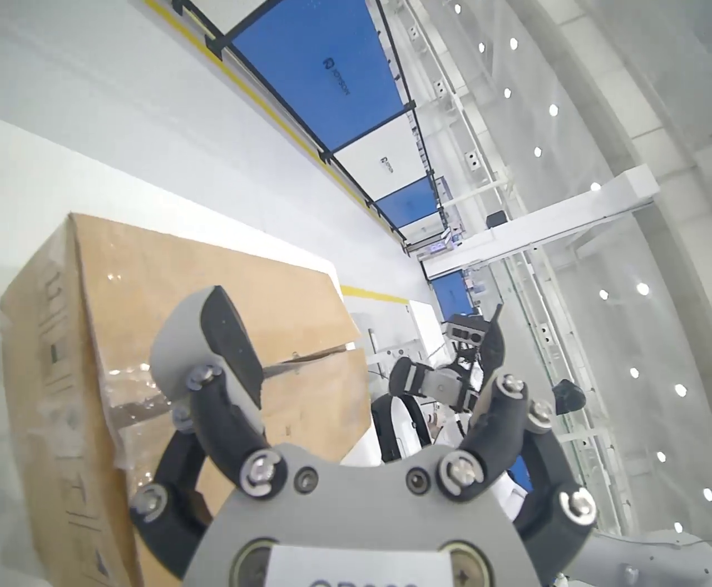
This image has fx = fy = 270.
The spot at pixel (216, 132) sits deeper in the scene than the spot at pixel (79, 463), by 1.43 meters.
The z-distance from the camera to the spot at pixel (352, 237) is 3.28 meters.
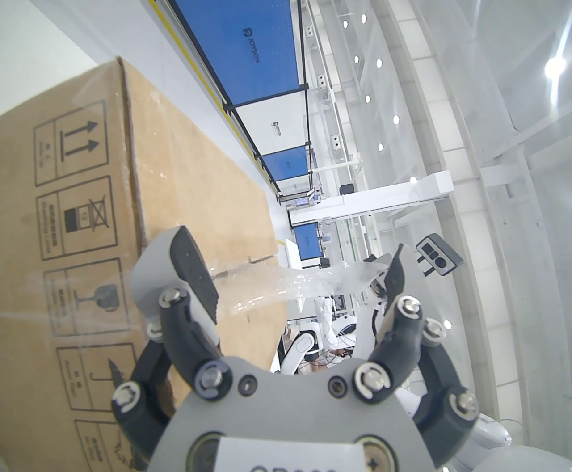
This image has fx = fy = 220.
The spot at pixel (248, 158) sits deeper in the scene than the spot at pixel (212, 117), by 1.34 meters.
The z-distance from the camera to the spot at pixel (513, 320) is 4.45 meters.
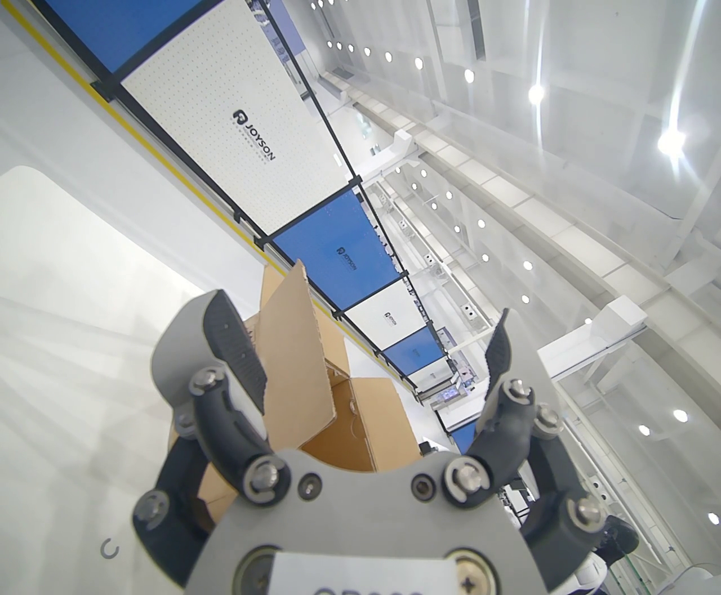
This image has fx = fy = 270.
The z-distance from the camera to the table at (74, 315) is 0.32 meters.
